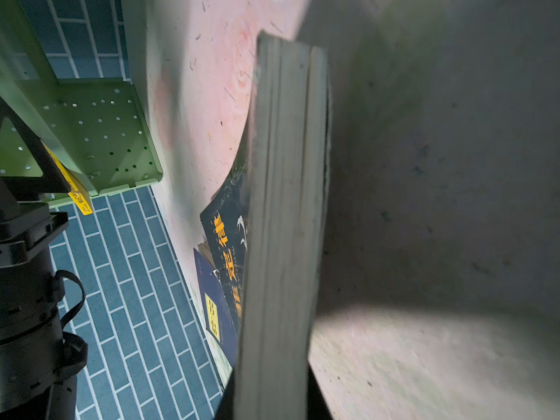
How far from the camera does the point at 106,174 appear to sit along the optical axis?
0.421 m

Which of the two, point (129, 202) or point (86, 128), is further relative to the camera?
point (129, 202)

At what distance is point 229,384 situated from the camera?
0.212 ft

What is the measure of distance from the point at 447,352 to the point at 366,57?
0.100m

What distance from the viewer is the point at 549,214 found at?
5.8cm

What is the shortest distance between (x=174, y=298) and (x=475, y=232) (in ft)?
2.609

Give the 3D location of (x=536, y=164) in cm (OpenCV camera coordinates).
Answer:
(5.8, -1.0, 5.7)

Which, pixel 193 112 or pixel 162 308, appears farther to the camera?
pixel 162 308

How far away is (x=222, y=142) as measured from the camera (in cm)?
19.5

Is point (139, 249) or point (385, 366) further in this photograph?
point (139, 249)

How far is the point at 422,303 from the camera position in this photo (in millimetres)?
89

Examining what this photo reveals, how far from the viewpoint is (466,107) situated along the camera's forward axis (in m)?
0.065

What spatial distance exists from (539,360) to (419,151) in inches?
2.43

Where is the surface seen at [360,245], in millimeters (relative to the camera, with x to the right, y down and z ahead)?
(35, 15, 105)

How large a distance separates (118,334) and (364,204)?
2.600 feet

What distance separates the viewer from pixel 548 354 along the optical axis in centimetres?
6.4

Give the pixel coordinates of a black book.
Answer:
[284, 218]

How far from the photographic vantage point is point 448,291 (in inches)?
3.16
